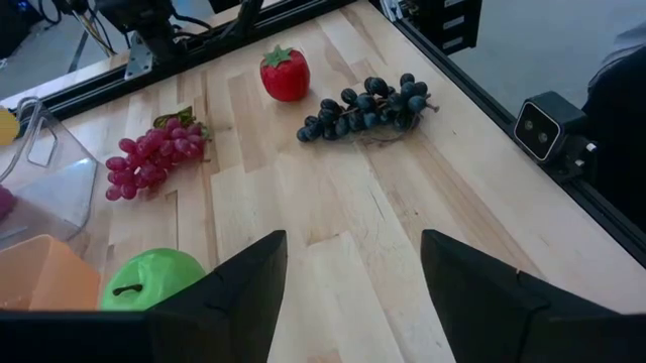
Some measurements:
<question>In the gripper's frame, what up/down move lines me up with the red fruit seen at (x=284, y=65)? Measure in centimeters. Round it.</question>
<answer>The TCP, moving up or down in the end effector's frame to center on the red fruit seen at (x=284, y=65), needs to go 6 cm up.</answer>
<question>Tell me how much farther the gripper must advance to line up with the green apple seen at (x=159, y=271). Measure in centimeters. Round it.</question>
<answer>Approximately 12 cm.</answer>
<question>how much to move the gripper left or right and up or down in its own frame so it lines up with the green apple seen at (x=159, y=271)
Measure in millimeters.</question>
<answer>The in-plane displacement from the gripper axis to the green apple seen at (x=159, y=271) amounts to 139 mm to the left and 95 mm down.</answer>
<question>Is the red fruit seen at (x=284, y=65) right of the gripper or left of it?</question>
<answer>Pretty sure it's left.</answer>
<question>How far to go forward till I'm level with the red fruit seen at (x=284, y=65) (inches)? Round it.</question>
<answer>Approximately 13 in.</answer>
